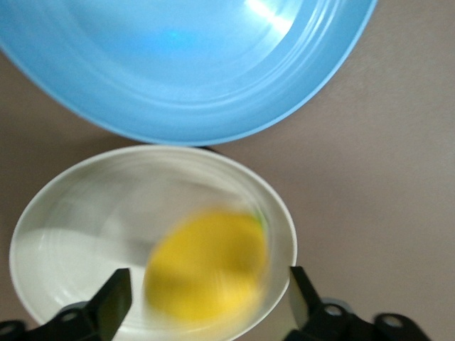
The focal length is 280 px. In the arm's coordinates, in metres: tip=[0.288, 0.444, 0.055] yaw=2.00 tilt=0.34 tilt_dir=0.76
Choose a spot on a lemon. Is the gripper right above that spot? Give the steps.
Lemon: pixel (207, 264)
Spot straight below the gripper: (207, 235)
Gap right in the image ≈ -0.002 m
Gap up in the image ≈ -0.018 m
Image right, in the arm's axes = (cos(yaw), sin(yaw)) = (cos(2.00), sin(2.00)) = (-0.416, 0.909)
Image up, in the arm's axes = (-sin(yaw), cos(yaw)) = (-0.909, -0.416)
Move = gap right × image right + gap up × image up = -0.002 × (-0.416, 0.909) + (-0.018) × (-0.909, -0.416) = (0.017, 0.006) m
Goal = tip + move = (0.288, 0.444) + (0.017, 0.006) = (0.305, 0.450) m
Length of the move = √(0.017² + 0.006²) = 0.018 m
Lined up (within 0.02 m)? 0.018 < 0.02, so yes
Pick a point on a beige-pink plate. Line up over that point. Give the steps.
Beige-pink plate: pixel (64, 234)
Spot straight below the gripper: (207, 235)
Gap right in the image ≈ -0.099 m
Gap up in the image ≈ 0.005 m
Image right, in the arm's axes = (cos(yaw), sin(yaw)) = (cos(2.00), sin(2.00)) = (-0.416, 0.909)
Image up, in the arm's axes = (-sin(yaw), cos(yaw)) = (-0.909, -0.416)
Move = gap right × image right + gap up × image up = -0.099 × (-0.416, 0.909) + 0.005 × (-0.909, -0.416) = (0.037, -0.092) m
Goal = tip + move = (0.288, 0.444) + (0.037, -0.092) = (0.325, 0.352) m
Length of the move = √(0.037² + (-0.092)²) = 0.099 m
Lined up to begin with (within 0.02 m)? 0.099 ≥ 0.02, so no
